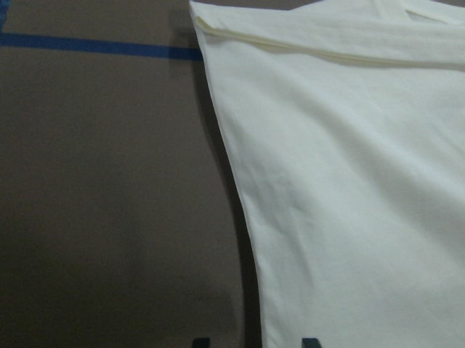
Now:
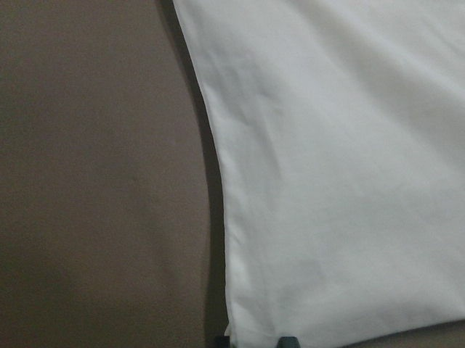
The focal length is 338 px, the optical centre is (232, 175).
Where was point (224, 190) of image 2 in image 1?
[262, 294]
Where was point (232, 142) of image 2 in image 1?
[268, 249]
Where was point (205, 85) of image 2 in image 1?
[243, 193]
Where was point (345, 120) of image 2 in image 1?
[365, 225]
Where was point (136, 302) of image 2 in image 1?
out of view
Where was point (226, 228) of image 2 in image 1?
[264, 330]
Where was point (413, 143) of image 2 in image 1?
[425, 244]
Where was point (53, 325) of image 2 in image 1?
out of view
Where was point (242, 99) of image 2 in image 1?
[276, 208]
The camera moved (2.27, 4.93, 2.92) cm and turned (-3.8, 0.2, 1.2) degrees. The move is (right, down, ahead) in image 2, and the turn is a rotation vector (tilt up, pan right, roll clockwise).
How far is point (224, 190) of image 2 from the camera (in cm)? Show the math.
In image 1: (262, 294)
Lens distortion: small
Corrected for the turn = (262, 294) rotated by (3.8, -0.2, -1.2) degrees = (262, 269)
Parallax in y = 269 − 190 = 79 px
Pixels from centre = 269 − 175 = 94 px
Depth = (focal length × move down − pixels from centre × move ahead) ÷ parallax = (338 × 4.93 − 94 × 2.92) ÷ 79 = (1666.34 − 274.48) ÷ 79 = 1391.86 ÷ 79 = 17.6 cm
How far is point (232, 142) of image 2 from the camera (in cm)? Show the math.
In image 1: (268, 249)
Lens distortion: small
Corrected for the turn = (268, 249) rotated by (3.8, -0.2, -1.2) degrees = (268, 225)
Parallax in y = 225 − 142 = 83 px
Pixels from centre = 225 − 175 = 50 px
Depth = (focal length × move down − pixels from centre × move ahead) ÷ parallax = (338 × 4.93 − 50 × 2.92) ÷ 83 = (1666.34 − 146) ÷ 83 = 1520.34 ÷ 83 = 18.3 cm
